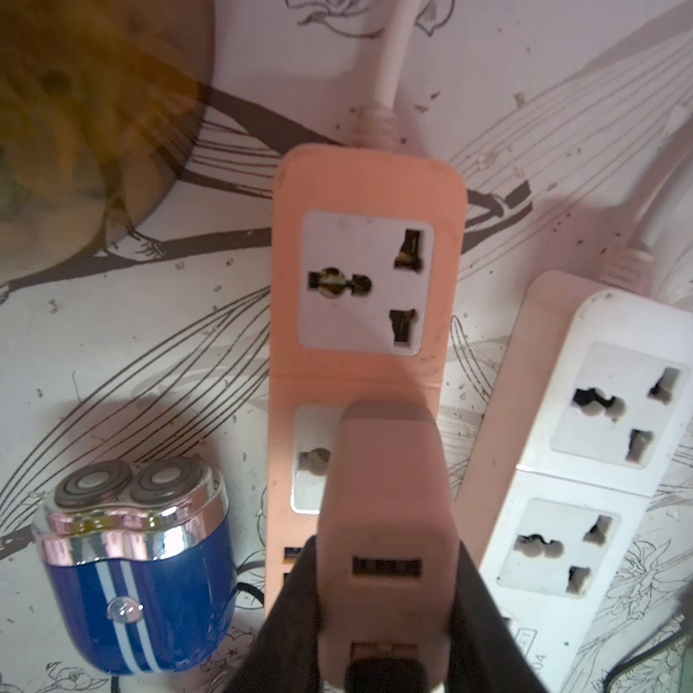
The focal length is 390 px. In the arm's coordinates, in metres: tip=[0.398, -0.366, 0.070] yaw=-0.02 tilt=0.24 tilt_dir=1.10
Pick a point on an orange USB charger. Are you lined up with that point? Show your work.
Orange USB charger: pixel (383, 480)
Going straight down, the gripper lands at: (386, 559)
Error right in the image: about -0.002 m
Error up in the image: about 0.028 m
Image right, in the arm's axes = (cos(yaw), sin(yaw)) = (cos(-0.02), sin(-0.02)) = (1.000, -0.020)
Image up, in the arm's axes = (-sin(yaw), cos(yaw)) = (0.020, 1.000)
Move = error right * image right + error up * image up = -0.002 * (1.000, -0.020) + 0.028 * (0.020, 1.000) = (-0.001, 0.028) m
New position = tip + move = (0.398, -0.366) + (-0.001, 0.028) = (0.397, -0.338) m
Length of the move = sqrt((-0.001)^2 + 0.028^2) = 0.028 m
Lined up (within 0.02 m)? 0.028 >= 0.02, so no
